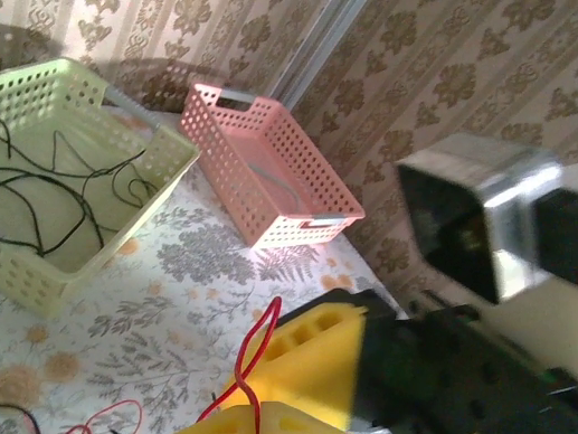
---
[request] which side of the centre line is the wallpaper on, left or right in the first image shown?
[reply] right
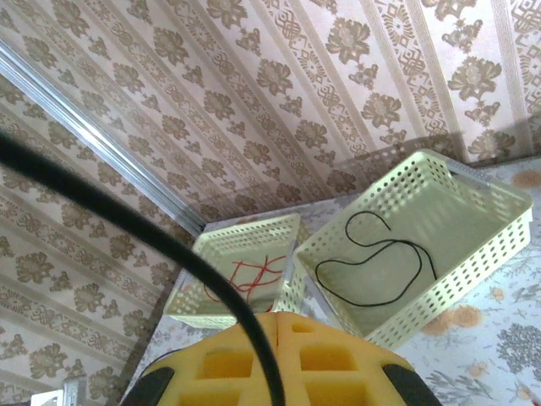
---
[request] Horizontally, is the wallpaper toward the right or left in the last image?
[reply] left
